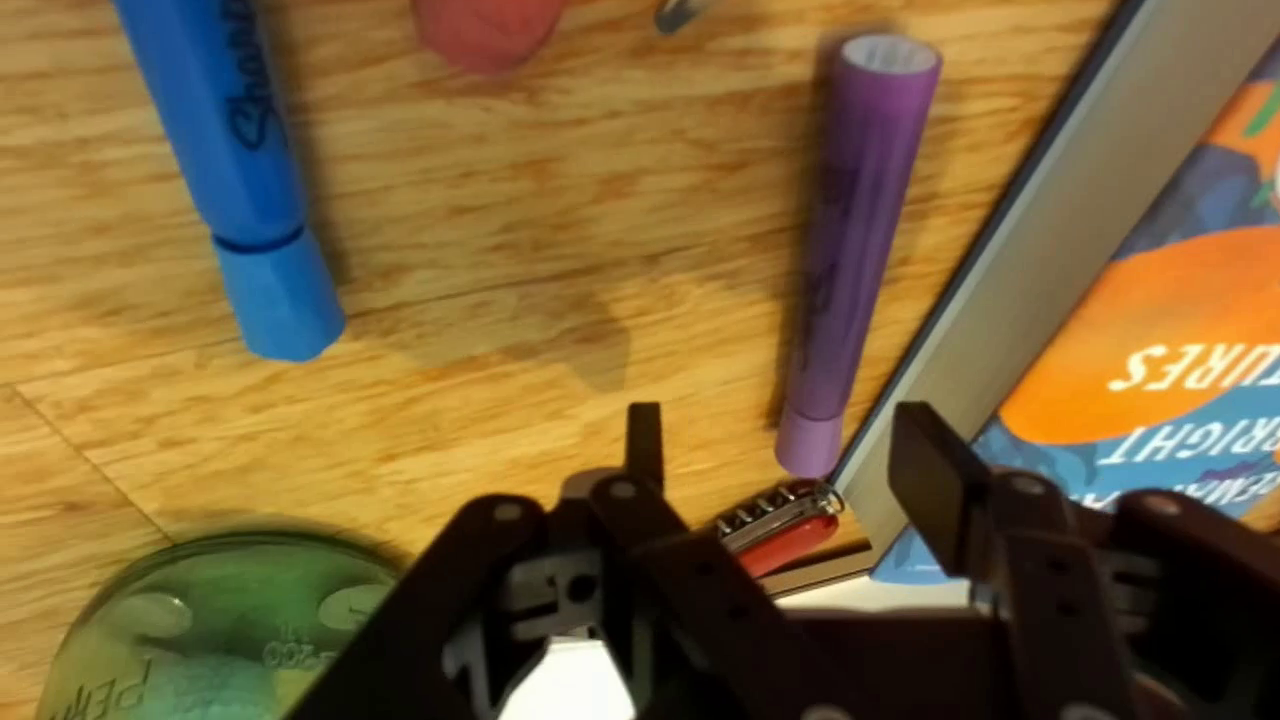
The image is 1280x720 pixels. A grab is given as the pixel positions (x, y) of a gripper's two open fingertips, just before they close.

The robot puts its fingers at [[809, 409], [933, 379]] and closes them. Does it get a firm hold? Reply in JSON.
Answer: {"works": false, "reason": "finger_hits_object"}

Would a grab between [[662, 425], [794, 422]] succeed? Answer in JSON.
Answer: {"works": false, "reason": "finger_hits_object"}

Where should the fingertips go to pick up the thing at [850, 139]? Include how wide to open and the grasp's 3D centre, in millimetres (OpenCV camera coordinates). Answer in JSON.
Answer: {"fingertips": [[750, 299], [899, 275]], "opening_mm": 37, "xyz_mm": [42, -18, 171]}

